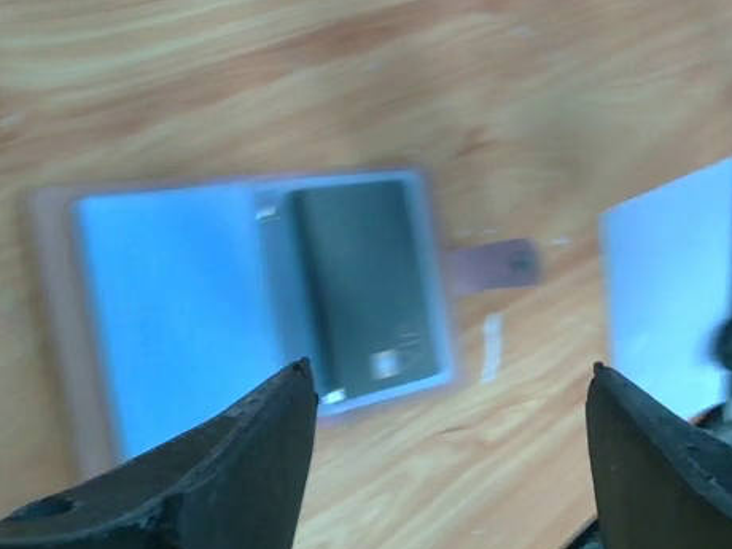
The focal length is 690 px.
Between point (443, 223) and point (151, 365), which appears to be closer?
point (151, 365)

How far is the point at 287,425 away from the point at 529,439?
23.7cm

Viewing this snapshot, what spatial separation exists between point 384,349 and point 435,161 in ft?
0.304

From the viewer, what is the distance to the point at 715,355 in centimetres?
17.4

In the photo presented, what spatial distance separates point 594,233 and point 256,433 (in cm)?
29.7

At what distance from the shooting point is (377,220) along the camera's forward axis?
29.3cm

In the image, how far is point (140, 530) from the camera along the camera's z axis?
0.221ft

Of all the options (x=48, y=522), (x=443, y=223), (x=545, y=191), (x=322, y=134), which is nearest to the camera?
(x=48, y=522)

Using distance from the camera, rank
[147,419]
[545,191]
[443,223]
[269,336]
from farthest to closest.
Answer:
[545,191]
[443,223]
[269,336]
[147,419]

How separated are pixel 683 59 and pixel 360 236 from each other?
0.259 metres

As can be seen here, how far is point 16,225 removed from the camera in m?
0.246

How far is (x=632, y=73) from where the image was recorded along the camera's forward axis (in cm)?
38.5

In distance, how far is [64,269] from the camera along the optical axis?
0.251 meters

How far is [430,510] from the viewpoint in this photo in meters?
0.304

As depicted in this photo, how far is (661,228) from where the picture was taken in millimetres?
145

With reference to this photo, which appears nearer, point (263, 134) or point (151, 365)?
point (151, 365)

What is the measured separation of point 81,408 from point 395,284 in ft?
0.412

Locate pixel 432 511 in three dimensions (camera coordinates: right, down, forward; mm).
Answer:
(30, 107, 305)

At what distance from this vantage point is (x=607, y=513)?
117 mm

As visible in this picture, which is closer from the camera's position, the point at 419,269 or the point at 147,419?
the point at 147,419

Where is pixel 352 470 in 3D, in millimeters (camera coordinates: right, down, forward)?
(-5, 82, 290)

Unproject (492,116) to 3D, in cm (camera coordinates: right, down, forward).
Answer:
(6.3, -7.8, 33.7)

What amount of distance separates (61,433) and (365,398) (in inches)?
4.30
